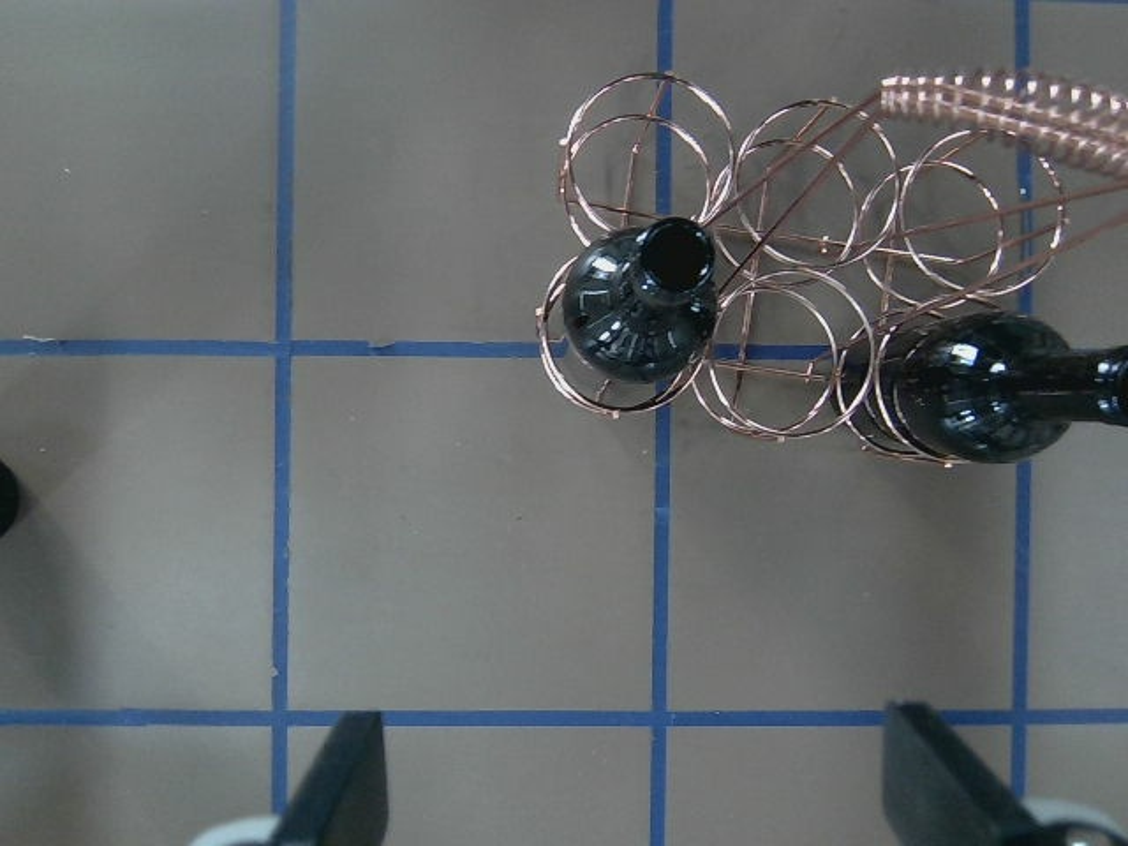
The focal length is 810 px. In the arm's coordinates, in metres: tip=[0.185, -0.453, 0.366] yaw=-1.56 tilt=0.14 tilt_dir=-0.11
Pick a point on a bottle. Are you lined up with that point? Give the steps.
Bottle: at (656, 282)
Spot straight below the gripper: (580, 539)
Error right in the picture ≈ 0.021 m
Error up in the picture ≈ 0.111 m
Picture right, in the arm's axes = (cos(yaw), sin(yaw)) = (cos(-1.56), sin(-1.56)) = (0.011, -1.000)
Picture up, in the arm's axes = (-sin(yaw), cos(yaw)) = (1.000, 0.011)
Move = error right × picture right + error up × picture up = 0.021 × (0.011, -1.000) + 0.111 × (1.000, 0.011) = (0.111, -0.020) m
New position = tip + move = (0.185, -0.453) + (0.111, -0.020) = (0.296, -0.473) m
Length of the move = √(0.111² + (-0.020)²) = 0.113 m
Lined up (within 0.02 m)? 0.113 ≥ 0.02, so no
